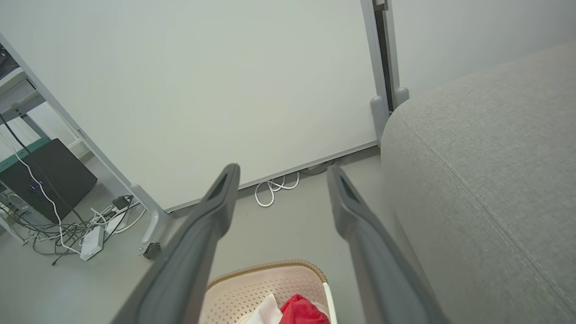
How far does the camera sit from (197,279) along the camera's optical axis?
0.206 ft

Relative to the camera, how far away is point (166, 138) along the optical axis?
764 mm

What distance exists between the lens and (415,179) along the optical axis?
0.332m

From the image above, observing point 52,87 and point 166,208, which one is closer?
point 52,87

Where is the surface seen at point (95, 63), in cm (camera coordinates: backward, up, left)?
(-61.8, 28.9, 56.7)

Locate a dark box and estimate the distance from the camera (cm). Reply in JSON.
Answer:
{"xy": [47, 184], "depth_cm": 144.0}

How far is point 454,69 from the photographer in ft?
2.192

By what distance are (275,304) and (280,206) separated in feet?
1.191

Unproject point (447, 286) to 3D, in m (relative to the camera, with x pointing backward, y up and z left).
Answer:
(-0.278, -0.161, -0.205)

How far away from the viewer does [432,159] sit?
1.000 ft

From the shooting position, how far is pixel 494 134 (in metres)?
0.261

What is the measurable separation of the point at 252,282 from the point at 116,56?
71.7 cm

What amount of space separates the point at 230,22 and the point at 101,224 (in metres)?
1.287

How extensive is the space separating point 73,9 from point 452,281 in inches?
38.73

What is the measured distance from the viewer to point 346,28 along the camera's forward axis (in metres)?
0.599

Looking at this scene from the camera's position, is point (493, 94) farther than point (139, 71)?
No

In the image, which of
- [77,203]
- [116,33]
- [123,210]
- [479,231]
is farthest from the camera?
[77,203]

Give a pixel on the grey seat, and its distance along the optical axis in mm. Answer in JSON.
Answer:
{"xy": [487, 180], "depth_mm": 231}

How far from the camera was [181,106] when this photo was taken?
2.306 ft
